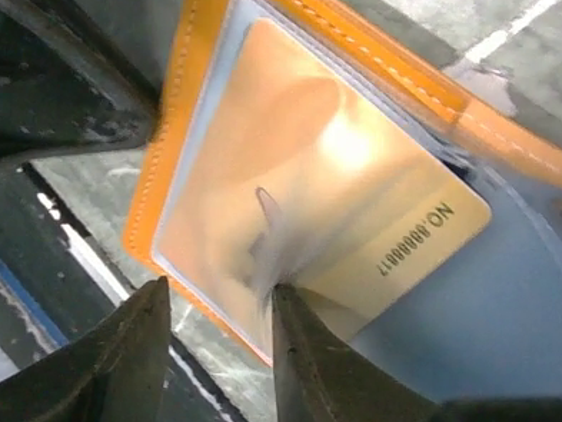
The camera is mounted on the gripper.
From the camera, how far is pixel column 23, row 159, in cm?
13.4 cm
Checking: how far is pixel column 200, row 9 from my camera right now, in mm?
125 mm
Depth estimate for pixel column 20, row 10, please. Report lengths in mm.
103 mm
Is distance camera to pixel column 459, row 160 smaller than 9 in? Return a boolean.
True
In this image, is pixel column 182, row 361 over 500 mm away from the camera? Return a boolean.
False
